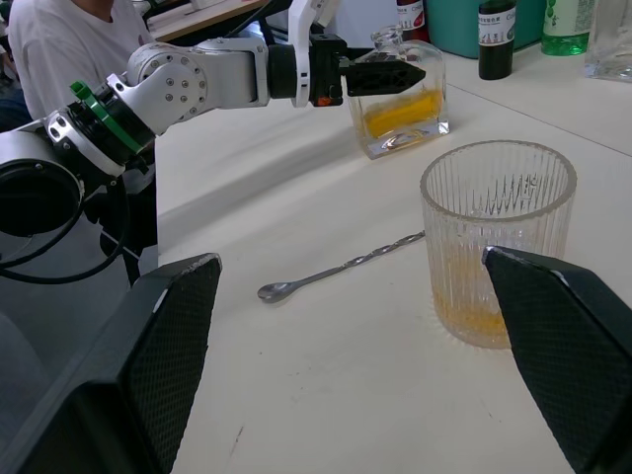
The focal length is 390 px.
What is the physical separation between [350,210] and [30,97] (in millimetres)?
927

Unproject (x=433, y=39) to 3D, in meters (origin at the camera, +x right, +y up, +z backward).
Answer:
(0.173, 0.291, -0.584)

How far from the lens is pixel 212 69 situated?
0.326 meters

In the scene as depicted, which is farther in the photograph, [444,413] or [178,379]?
[444,413]

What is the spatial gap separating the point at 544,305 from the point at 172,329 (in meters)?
0.072

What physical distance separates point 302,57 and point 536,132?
0.754 ft

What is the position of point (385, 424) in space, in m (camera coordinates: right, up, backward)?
(0.035, -0.099, -0.199)

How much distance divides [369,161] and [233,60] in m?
0.163

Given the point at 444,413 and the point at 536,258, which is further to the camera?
the point at 444,413

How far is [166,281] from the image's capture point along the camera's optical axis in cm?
7.3

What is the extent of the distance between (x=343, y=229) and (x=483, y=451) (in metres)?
0.191

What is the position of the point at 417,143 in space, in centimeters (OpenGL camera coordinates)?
(10.3, 9.2, -40.3)

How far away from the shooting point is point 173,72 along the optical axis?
12.15 inches

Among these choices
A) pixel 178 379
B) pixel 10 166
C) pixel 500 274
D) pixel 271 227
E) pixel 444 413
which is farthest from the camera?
pixel 271 227

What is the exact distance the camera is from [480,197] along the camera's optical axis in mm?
224

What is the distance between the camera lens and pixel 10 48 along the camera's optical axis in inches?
34.84

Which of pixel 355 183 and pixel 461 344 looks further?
pixel 355 183

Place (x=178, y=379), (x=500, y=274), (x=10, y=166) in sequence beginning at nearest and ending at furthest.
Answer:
(x=178, y=379) → (x=500, y=274) → (x=10, y=166)

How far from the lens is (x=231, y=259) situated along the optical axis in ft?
1.094

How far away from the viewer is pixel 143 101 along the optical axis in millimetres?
309

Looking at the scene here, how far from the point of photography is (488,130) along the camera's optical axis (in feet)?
1.278

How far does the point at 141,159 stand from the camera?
35.0cm

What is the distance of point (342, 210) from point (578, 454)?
287mm
